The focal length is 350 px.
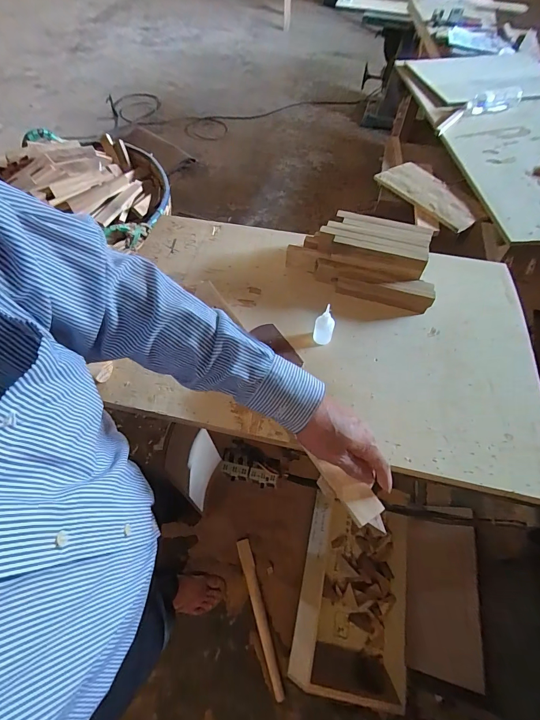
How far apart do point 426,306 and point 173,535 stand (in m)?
1.168

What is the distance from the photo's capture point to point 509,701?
84.4 cm

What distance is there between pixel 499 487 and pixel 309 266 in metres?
0.515

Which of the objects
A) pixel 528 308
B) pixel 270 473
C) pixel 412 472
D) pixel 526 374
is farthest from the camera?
pixel 528 308

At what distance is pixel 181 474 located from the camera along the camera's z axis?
96.7cm

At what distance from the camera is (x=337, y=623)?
114.8 centimetres

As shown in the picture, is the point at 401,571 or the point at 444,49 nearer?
the point at 401,571

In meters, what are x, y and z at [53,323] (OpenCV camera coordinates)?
(-0.204, -0.035, 0.329)

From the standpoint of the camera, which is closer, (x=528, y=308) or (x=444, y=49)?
(x=528, y=308)

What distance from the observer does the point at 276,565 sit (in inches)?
48.98

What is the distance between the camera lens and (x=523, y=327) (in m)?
0.666

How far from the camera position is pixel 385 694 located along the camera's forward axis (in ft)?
3.269

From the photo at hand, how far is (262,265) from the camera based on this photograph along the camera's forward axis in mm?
771

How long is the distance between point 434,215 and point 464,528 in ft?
3.314

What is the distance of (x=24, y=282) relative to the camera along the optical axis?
302 millimetres

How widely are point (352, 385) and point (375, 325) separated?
15.0 centimetres

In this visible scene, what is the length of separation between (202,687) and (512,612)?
0.925 meters

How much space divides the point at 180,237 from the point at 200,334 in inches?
21.53

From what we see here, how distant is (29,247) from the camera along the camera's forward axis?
28.5 centimetres

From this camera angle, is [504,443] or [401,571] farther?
[401,571]

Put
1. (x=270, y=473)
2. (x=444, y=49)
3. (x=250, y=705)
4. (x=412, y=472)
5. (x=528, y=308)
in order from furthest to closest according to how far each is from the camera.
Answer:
(x=444, y=49), (x=528, y=308), (x=250, y=705), (x=270, y=473), (x=412, y=472)

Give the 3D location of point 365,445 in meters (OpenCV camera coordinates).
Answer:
(0.111, 0.099, 0.407)

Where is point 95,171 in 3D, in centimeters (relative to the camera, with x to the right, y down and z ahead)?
(-74.7, -80.6, 149.2)
